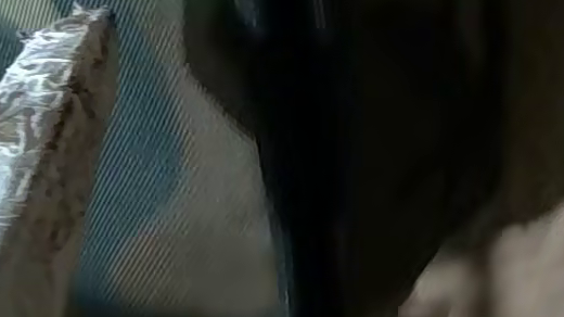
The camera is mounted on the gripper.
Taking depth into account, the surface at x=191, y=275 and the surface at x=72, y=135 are 7.6 cm apart.
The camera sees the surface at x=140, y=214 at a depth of 16.9 cm.
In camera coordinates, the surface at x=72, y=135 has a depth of 10.1 cm.
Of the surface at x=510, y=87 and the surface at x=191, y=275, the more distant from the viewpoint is the surface at x=510, y=87.
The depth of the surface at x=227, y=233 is 16.1 cm.
